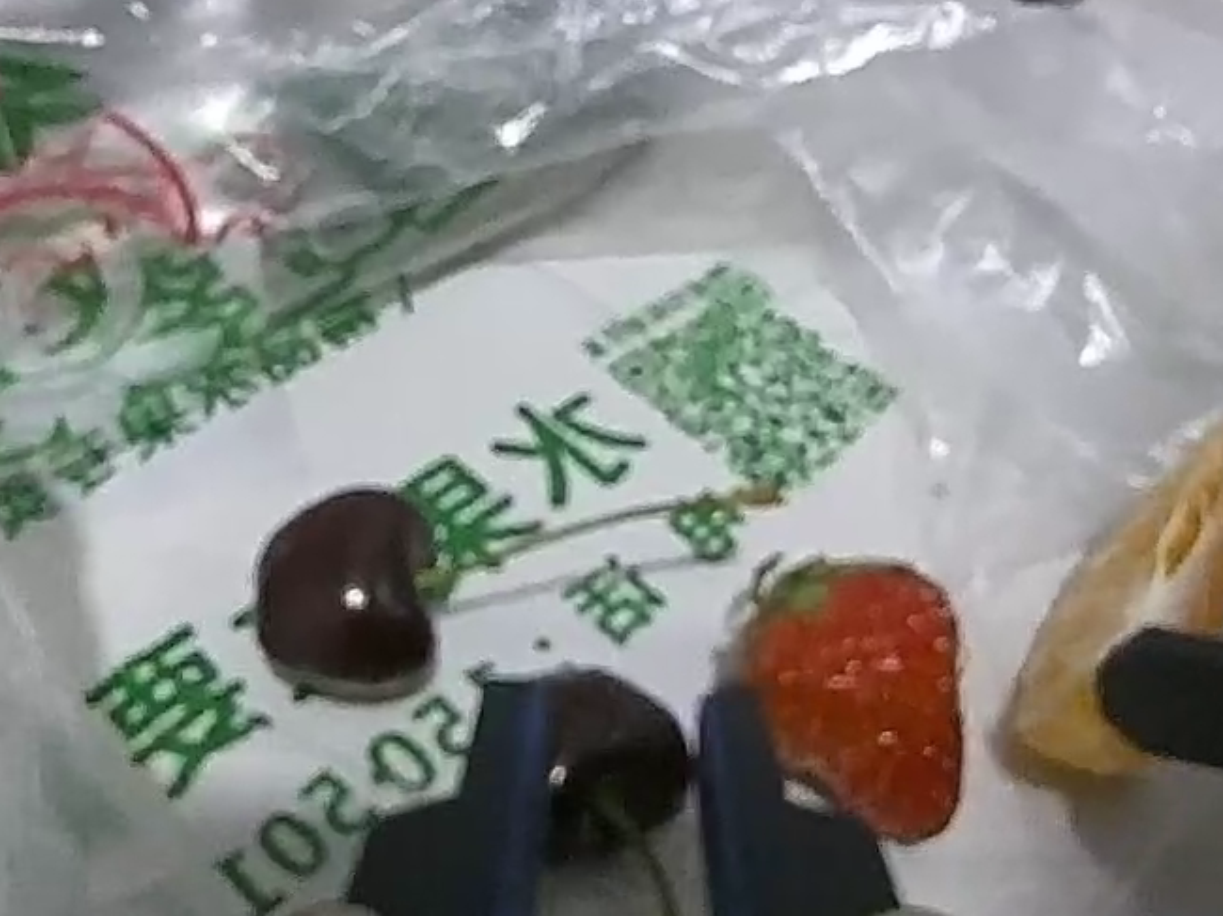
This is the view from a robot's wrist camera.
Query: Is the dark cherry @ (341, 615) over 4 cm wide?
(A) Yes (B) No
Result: B
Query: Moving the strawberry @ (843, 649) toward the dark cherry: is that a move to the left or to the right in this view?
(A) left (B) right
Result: A
